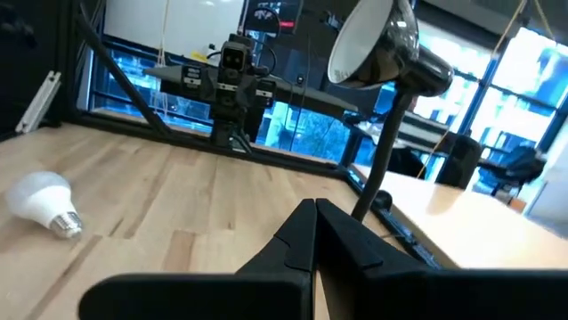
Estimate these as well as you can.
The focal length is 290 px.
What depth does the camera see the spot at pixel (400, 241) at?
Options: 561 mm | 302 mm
561 mm
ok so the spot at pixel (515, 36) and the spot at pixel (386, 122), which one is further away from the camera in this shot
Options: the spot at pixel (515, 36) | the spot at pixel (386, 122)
the spot at pixel (515, 36)
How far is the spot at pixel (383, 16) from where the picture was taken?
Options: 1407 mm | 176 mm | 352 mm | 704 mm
352 mm
